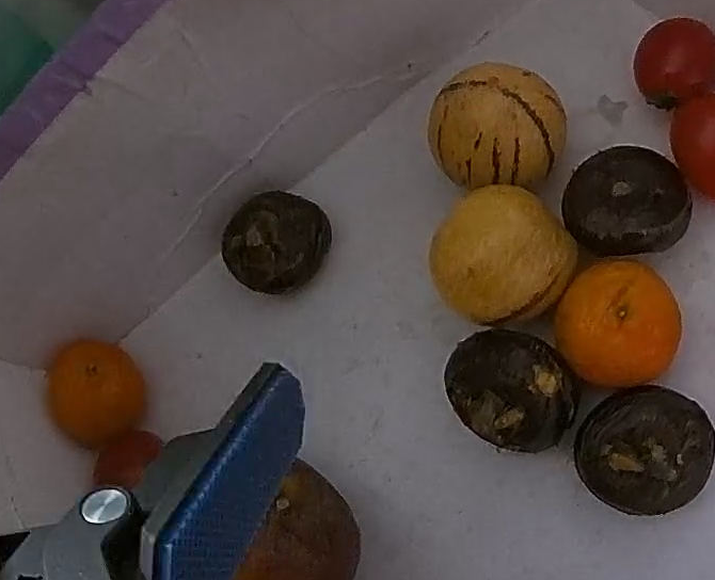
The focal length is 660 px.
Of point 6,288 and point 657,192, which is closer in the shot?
point 657,192

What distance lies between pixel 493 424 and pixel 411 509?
0.161ft

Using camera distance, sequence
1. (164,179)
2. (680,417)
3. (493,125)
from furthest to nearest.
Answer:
(164,179), (493,125), (680,417)

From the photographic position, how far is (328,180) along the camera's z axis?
0.864ft

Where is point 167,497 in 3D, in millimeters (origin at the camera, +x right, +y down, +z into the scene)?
(-29, 30, 89)

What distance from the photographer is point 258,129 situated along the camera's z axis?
0.778ft

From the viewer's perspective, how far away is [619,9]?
233 millimetres

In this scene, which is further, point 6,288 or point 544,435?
point 6,288

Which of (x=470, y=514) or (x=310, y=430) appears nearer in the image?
(x=470, y=514)

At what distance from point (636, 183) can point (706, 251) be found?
0.037m

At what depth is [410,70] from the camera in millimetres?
252

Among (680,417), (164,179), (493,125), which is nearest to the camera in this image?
(680,417)

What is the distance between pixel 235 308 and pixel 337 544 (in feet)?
0.344

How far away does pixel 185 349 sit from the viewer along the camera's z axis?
270 mm

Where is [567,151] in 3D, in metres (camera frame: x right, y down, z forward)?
(0.076, -0.051, 0.228)

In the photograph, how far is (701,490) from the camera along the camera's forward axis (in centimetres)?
18.5

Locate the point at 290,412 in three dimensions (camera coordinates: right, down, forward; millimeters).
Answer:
(-13, 22, 117)

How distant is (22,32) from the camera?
0.202 m

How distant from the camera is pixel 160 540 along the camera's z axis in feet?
0.268

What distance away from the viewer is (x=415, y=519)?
219mm

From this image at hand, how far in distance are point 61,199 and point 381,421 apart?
5.30 inches

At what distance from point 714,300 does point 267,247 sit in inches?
6.25

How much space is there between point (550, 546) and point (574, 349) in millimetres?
70
